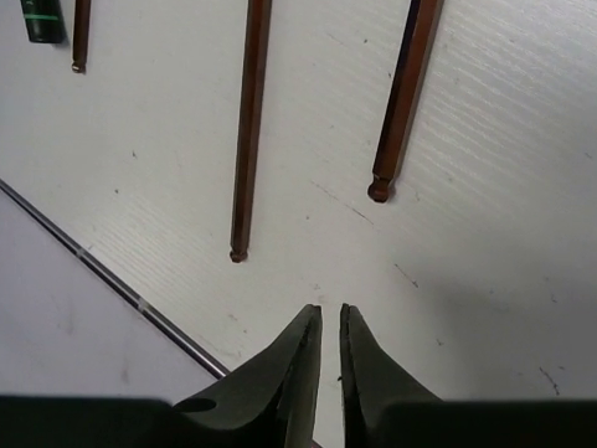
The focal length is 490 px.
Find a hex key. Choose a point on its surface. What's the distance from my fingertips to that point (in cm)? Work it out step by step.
Where the fingertips would meet: at (330, 316), depth: about 14.9 cm
Hex key: at (394, 133), depth: about 19.8 cm
Ahead = object depth - fingertip depth = 19.8 - 14.9 = 4.9 cm
Right of the fingertips: about 2.4 cm
Down from the fingertips: about -6.9 cm
Total distance = sqrt(ahead^2 + right^2 + down^2) = sqrt(4.9^2 + 2.4^2 + (-6.9)^2) = 8.8 cm
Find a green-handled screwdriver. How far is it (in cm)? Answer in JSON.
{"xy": [49, 30], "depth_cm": 26.5}
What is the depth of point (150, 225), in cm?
30.5
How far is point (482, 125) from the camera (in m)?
0.188
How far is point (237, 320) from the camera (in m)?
0.302
